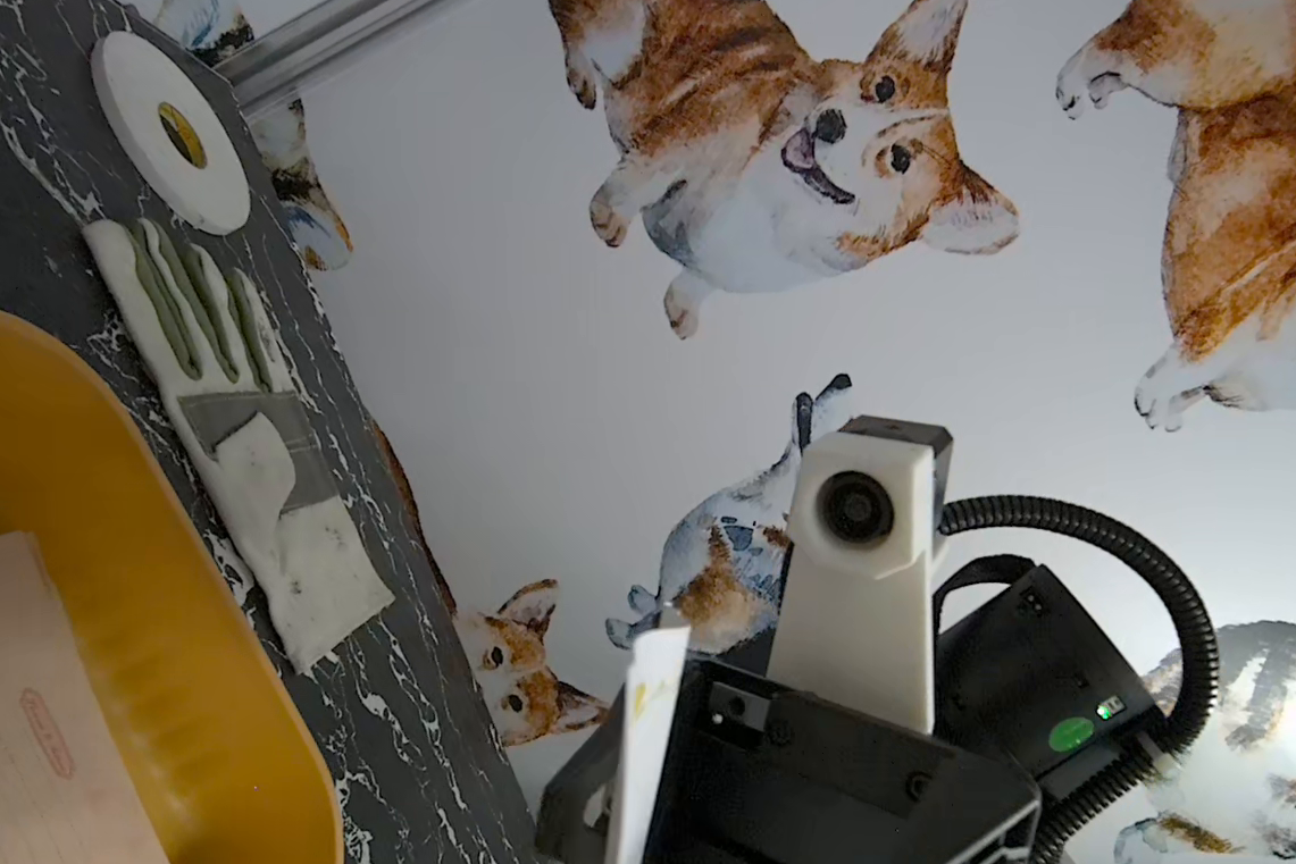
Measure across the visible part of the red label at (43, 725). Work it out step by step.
Physical span ≈ 3.1 cm
Edge pixels: (25, 690), (70, 777)
Span in the image = √((70 − 25)² + (777 − 690)²) = 98 px
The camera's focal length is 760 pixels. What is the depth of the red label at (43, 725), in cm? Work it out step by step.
Distance from the camera = focal length × physical span / span in the image = 760 × 3.1 / 98 = 24.0 cm
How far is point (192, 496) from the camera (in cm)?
40.5
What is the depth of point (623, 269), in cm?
66.8
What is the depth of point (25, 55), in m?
0.401
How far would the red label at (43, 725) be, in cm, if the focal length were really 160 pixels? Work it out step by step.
Distance from the camera = focal length × physical span / span in the image = 160 × 3.1 / 98 = 5.1 cm
